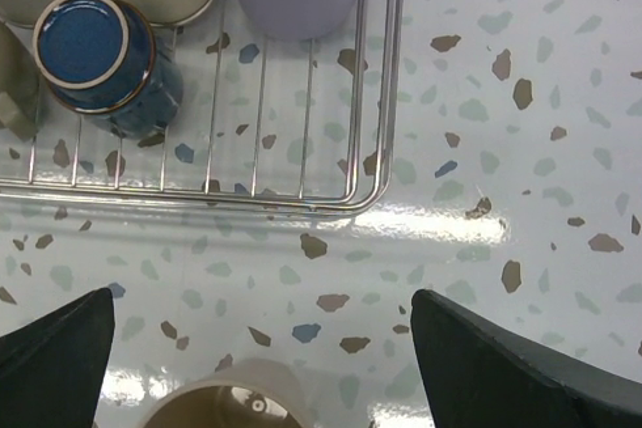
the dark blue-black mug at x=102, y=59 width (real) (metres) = 0.060
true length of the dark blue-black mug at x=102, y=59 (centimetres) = 9.2
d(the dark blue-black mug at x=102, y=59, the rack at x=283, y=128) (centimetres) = 13.5
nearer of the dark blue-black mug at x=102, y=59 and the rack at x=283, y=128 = dark blue-black mug
